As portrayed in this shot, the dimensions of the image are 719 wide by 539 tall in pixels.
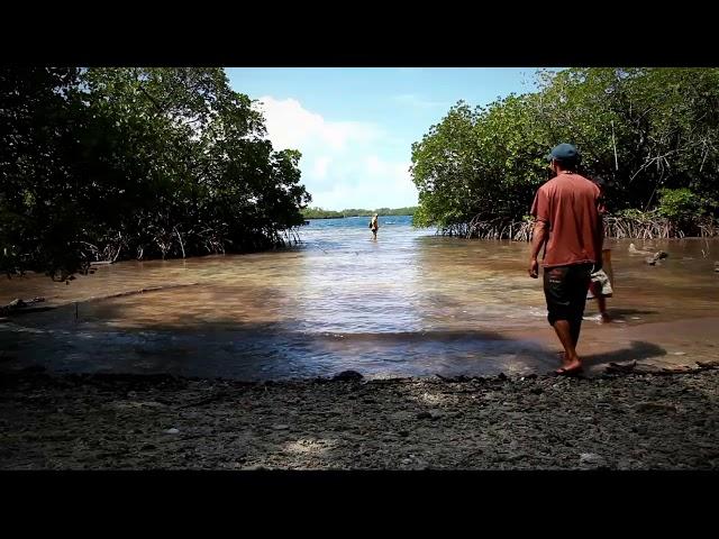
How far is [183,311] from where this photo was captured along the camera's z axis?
9.84 metres

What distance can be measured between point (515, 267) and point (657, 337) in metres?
9.54

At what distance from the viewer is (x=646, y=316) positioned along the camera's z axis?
320 inches

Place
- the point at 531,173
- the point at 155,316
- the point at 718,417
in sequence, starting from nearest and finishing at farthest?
the point at 718,417, the point at 155,316, the point at 531,173

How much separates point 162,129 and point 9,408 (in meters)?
19.3

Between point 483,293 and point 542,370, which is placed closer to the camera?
point 542,370

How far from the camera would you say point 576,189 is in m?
5.10

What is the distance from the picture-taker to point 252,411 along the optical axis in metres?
4.08

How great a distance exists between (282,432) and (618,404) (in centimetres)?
238

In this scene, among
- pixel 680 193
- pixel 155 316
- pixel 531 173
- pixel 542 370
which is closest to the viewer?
pixel 542 370

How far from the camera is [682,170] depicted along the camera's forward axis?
84.5 feet

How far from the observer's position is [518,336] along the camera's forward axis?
698 centimetres

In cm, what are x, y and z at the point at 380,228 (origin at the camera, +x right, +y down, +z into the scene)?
(281, -554, 7625)

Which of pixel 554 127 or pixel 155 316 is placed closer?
pixel 155 316

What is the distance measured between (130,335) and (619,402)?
6.13 metres

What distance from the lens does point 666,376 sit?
15.8 feet

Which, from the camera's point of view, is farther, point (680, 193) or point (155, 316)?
point (680, 193)

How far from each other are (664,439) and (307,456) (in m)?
2.10

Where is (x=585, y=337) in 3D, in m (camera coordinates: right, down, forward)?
(2.74, 0.82, 6.84)

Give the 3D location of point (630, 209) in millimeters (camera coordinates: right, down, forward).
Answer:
(12701, -2814, 26422)

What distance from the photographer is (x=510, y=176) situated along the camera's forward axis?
97.7 feet

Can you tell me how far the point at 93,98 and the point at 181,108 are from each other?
2089cm

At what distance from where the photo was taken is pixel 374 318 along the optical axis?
8781 mm
